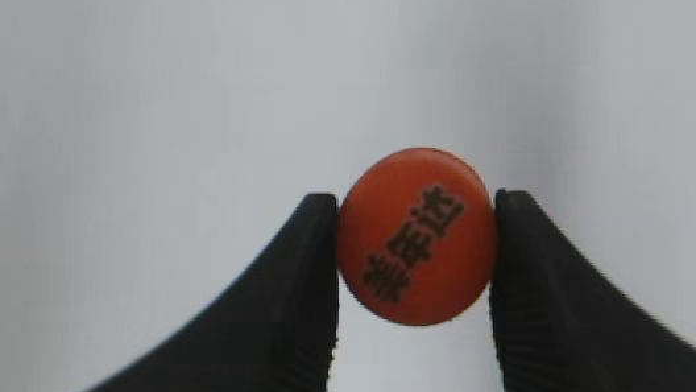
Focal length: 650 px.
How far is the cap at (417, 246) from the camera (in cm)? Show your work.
Physical size ≈ 3.1 cm
Edge pixels: (417, 148), (417, 326)
Apparent size = 326 - 148 = 178 px
Distance = focal length * physical size / apparent size = 650 * 3.1 / 178 = 11.3 cm
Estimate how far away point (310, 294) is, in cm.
9.0
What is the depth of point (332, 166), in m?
0.434
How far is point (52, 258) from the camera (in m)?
0.424
